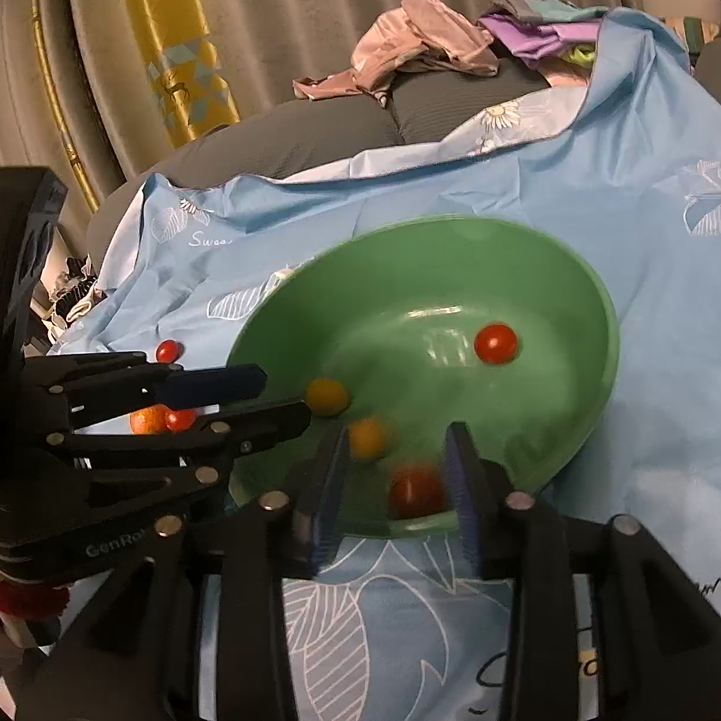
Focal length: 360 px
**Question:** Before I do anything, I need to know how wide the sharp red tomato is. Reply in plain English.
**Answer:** The real width of the sharp red tomato is roughly 3.0 cm.

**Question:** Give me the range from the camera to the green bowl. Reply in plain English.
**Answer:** The distance between the camera and the green bowl comes out to 17.6 cm.

